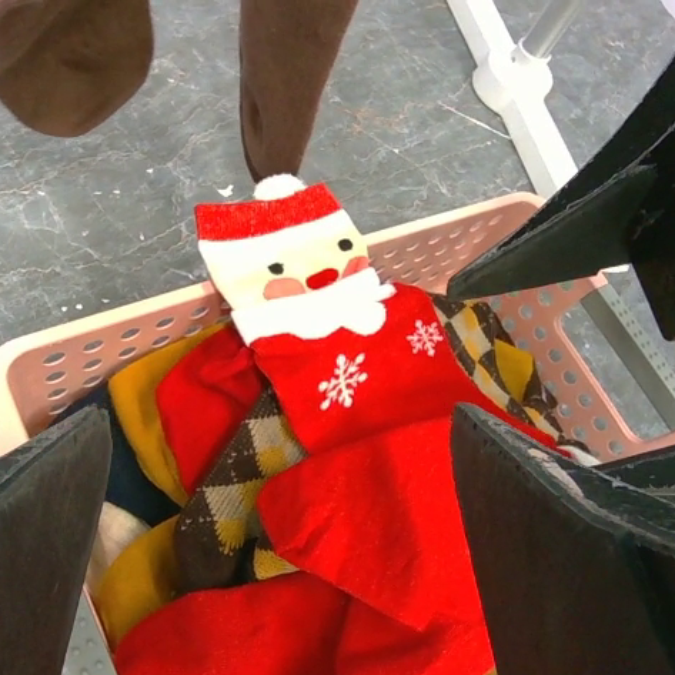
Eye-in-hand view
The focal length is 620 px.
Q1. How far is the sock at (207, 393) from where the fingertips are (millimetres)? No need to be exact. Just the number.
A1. 95

